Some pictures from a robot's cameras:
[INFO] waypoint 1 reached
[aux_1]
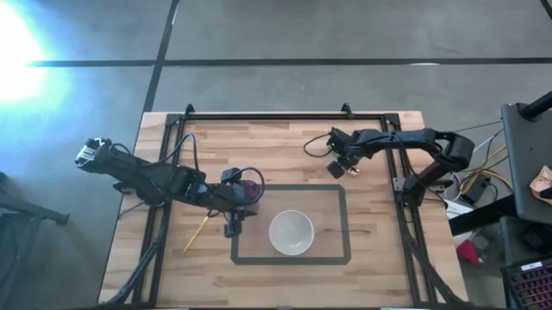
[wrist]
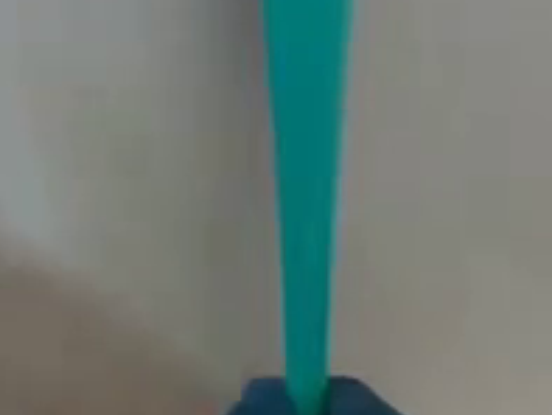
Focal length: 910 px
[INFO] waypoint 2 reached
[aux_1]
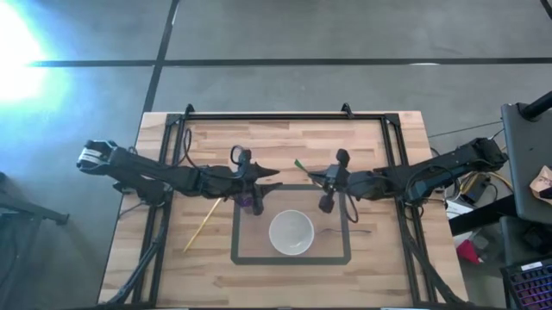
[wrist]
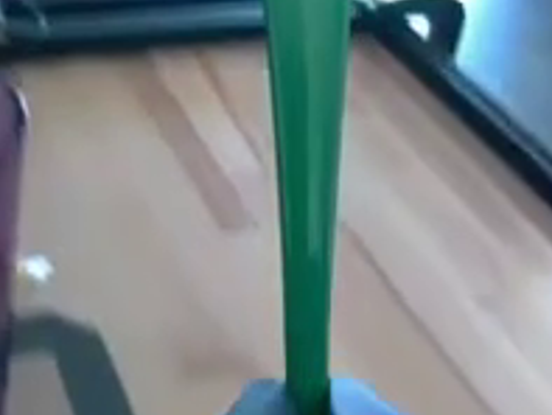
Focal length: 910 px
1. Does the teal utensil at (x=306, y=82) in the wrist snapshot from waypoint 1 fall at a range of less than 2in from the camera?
no
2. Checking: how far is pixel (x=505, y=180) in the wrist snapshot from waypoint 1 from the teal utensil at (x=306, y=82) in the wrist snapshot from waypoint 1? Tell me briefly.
About 1.3in apart.
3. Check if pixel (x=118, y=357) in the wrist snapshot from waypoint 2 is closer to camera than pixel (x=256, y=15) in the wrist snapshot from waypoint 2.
yes
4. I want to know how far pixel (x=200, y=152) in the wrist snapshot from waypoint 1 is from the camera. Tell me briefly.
I'd estimate 4.5in.
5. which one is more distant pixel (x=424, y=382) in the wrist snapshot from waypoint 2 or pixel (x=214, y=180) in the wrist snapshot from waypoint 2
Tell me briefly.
It would be pixel (x=214, y=180) in the wrist snapshot from waypoint 2.
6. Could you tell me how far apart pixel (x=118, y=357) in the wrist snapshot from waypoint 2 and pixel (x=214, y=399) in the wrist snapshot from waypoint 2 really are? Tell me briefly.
I get 1.9in.
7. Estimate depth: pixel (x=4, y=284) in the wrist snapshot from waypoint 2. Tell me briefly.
Roughly 11.8in from the viewpoint.
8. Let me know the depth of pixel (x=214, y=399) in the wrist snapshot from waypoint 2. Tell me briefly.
That's 16.0in.
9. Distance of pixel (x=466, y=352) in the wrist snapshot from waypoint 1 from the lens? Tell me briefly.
That's 4.7in.
